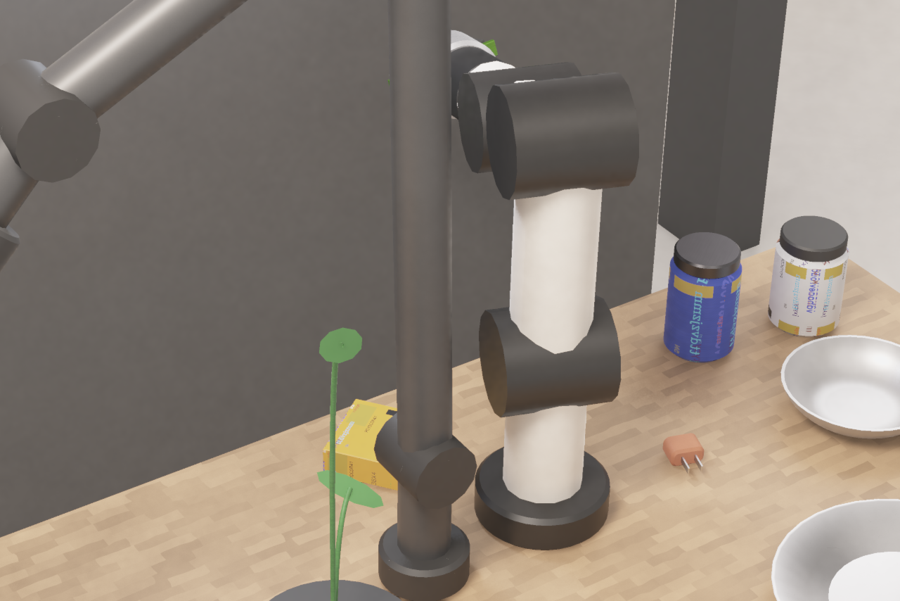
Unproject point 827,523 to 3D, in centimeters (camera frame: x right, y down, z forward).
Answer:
(32.7, 19.3, 183.4)

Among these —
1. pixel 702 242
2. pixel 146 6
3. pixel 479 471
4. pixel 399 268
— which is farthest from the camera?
pixel 702 242

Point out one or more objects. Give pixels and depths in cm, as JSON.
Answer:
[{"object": "charger", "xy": [683, 450], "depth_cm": 191.6}, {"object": "jar", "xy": [702, 297], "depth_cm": 201.0}]

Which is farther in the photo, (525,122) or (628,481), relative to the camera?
(628,481)

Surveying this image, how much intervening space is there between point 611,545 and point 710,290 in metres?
0.30

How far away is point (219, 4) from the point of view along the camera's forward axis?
1.38m

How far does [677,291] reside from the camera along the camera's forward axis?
2.02m

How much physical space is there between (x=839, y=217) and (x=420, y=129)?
2332 millimetres

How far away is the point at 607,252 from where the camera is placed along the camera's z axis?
2.50m

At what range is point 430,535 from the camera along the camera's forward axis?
1746mm

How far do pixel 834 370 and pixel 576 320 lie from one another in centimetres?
41.4

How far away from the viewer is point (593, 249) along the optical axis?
169.6 centimetres

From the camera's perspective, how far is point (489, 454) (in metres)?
1.94

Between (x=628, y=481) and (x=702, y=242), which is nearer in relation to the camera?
(x=628, y=481)

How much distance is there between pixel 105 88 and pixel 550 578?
2.126ft

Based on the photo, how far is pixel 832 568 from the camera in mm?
1804

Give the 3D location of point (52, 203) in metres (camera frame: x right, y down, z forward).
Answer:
(-0.380, -0.093, 2.021)

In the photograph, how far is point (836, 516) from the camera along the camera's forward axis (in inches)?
72.45
